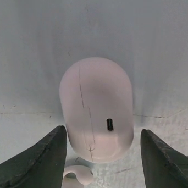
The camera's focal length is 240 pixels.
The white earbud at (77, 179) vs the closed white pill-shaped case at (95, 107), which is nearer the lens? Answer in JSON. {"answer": "closed white pill-shaped case"}
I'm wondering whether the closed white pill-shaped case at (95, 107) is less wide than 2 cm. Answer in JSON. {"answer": false}
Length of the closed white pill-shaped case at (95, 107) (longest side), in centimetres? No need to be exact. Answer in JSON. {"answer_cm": 7}
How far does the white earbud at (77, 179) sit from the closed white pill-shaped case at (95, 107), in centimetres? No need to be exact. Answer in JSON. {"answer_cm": 7}
